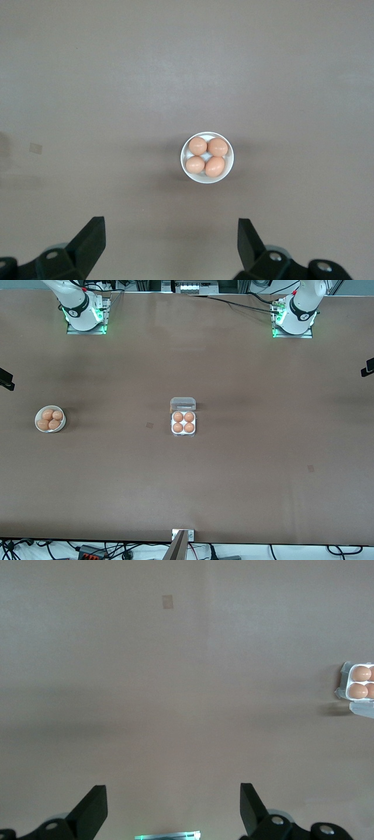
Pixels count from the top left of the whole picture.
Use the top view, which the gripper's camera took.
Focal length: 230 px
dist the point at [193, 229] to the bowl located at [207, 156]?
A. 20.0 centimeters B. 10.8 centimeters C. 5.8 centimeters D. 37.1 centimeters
A
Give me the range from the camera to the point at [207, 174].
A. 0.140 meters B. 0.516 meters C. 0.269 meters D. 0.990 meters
B
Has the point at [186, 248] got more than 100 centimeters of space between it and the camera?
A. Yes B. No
B
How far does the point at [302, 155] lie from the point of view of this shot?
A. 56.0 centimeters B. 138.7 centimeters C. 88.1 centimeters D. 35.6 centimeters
A
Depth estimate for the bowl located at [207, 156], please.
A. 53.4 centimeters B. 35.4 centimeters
A
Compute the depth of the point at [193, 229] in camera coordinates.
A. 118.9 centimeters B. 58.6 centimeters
B
